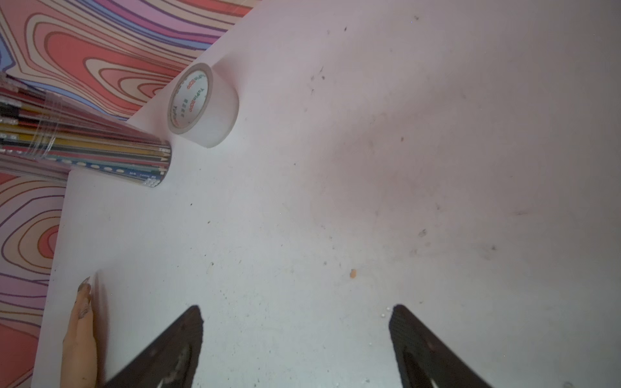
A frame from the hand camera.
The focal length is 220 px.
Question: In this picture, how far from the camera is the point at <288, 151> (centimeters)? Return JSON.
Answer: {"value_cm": 25.1}

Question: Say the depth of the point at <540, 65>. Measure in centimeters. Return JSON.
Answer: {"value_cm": 15.5}

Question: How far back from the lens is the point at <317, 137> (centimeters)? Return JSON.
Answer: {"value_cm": 23.6}

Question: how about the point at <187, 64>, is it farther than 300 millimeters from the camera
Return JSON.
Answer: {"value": true}

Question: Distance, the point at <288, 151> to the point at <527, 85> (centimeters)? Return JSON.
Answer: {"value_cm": 20.3}

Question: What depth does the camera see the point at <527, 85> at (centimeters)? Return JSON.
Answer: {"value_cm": 15.6}

